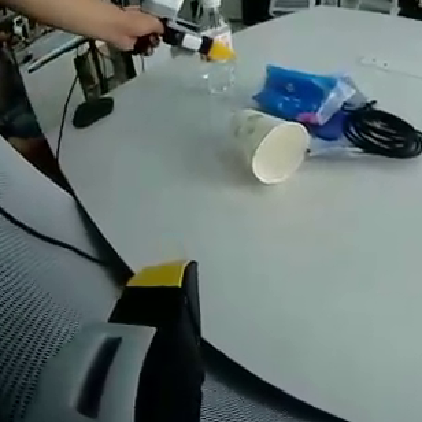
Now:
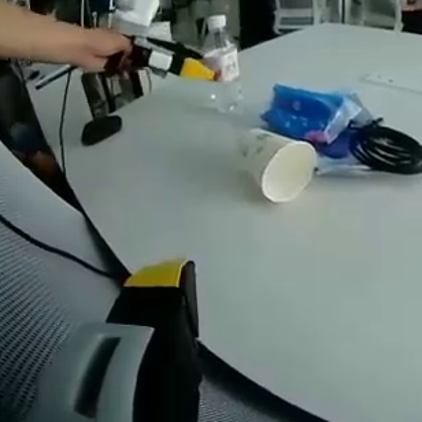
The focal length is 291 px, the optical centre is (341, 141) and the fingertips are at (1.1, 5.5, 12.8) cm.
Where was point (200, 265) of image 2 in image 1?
[201, 262]
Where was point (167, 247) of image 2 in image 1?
[160, 230]
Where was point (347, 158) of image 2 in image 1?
[340, 140]
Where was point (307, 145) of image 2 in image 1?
[299, 127]
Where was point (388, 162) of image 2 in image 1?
[381, 145]
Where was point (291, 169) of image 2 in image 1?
[282, 150]
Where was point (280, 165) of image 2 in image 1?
[271, 146]
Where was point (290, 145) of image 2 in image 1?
[282, 125]
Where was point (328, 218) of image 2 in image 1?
[320, 202]
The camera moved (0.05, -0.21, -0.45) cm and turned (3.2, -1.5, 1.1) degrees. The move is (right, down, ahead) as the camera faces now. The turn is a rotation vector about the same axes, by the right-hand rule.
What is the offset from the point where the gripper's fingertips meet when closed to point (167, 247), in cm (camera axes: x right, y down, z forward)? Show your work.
In image 1: (160, 230)
Lens distortion: too large to triangulate
Estimated depth ≈ 25.4 cm
Right of the camera ≈ -18.4 cm
Down from the camera ≈ 11.3 cm
From the fingertips = (right, down, depth) - fingertips = (-18.4, 11.3, 25.4) - (1.1, 5.5, 12.8) = (-19.5, 5.8, 12.6) cm
Would the fingertips close on that exact spot? no
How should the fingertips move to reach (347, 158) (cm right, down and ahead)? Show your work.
In image 1: (340, 140)
Lens distortion: small
Corrected for the turn = (340, 140) rotated by (-3.2, 1.5, -1.1) degrees = (348, 156)
Disparity in y = 156 - 158 = -2 px, too small to triangulate
Estimated depth ≈ 38.6 cm
Right of the camera = (x - centre x) × depth / focal length = (347 - 341) × 38.6 / 291 = 0.8 cm
Down from the camera = (y - centre y) × depth / focal length = (158 - 141) × 38.6 / 291 = 2.3 cm
From the fingertips = (right, down, depth) - fingertips = (0.8, 2.3, 38.6) - (1.1, 5.5, 12.8) = (-0.3, -3.2, 25.8) cm
Would the fingertips close on that exact spot? no
